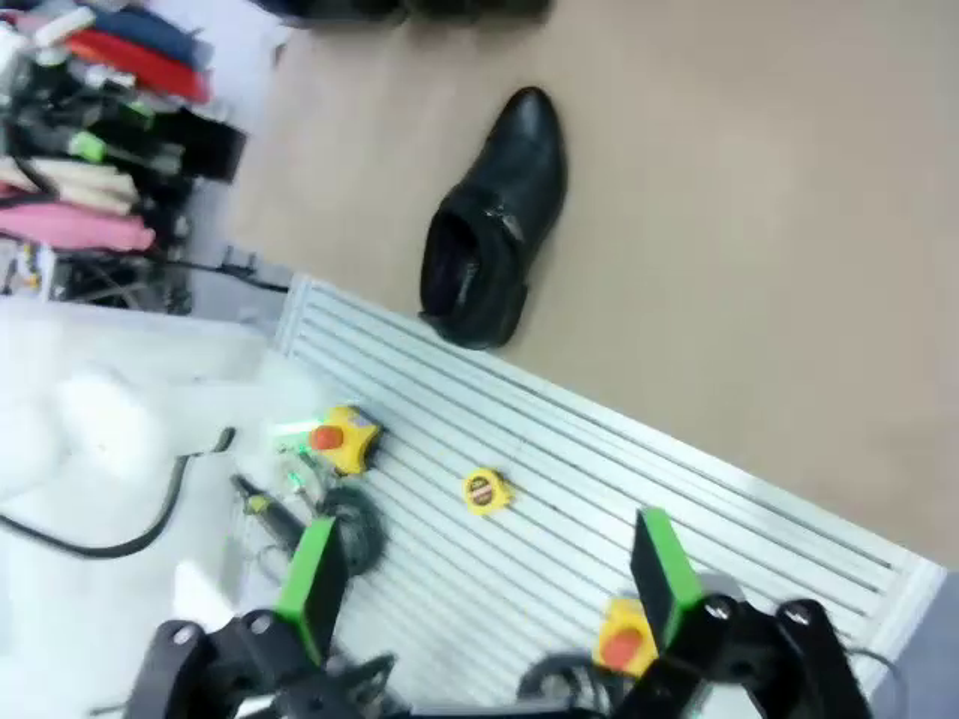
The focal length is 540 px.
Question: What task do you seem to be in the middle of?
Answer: It isn't clear, but the open gripper is over a work surface with nothing held, perhaps about to pick something up.

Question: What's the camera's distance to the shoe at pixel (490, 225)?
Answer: The shoe at pixel (490, 225) sits about 461 mm away.

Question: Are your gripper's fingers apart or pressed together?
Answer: Apart

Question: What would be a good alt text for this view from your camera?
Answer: A robot gripper with green-padded fingers above a slatted white surface with small yellow items, next to a brown surface holding a black shoe.

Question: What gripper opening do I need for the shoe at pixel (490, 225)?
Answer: I'd put it at 102 mm.

